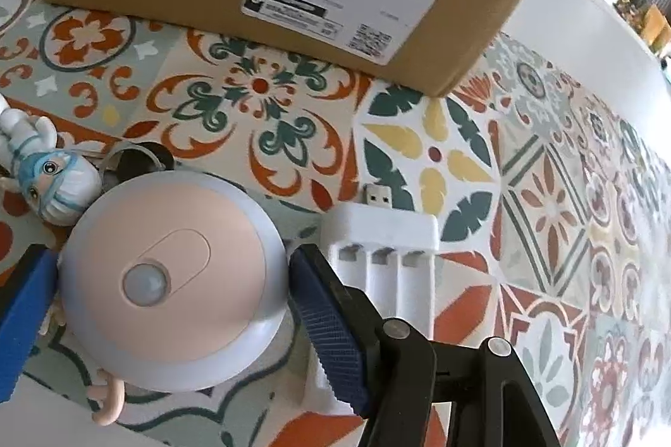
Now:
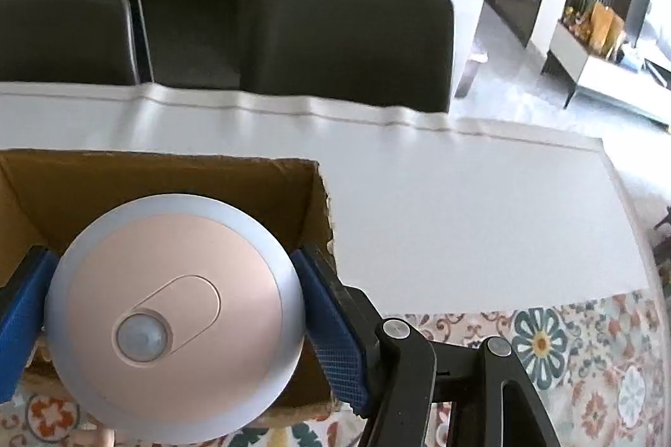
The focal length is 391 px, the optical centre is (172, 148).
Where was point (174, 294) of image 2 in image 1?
moved
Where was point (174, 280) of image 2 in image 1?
moved
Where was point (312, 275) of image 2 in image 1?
on the gripper
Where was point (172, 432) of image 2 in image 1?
moved
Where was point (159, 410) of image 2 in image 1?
moved
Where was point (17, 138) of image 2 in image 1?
out of view
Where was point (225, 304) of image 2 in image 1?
moved
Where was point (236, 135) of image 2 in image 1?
out of view
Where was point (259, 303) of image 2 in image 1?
moved
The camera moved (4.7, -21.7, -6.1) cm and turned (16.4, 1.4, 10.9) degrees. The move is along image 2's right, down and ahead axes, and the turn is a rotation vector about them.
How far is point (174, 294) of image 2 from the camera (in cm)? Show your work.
Match in image 1: it moved, so can't triangulate
Depth by eye ≈ 8.7 cm
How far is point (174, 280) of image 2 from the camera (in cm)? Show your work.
Match in image 1: it moved, so can't triangulate
Depth by eye ≈ 8.9 cm
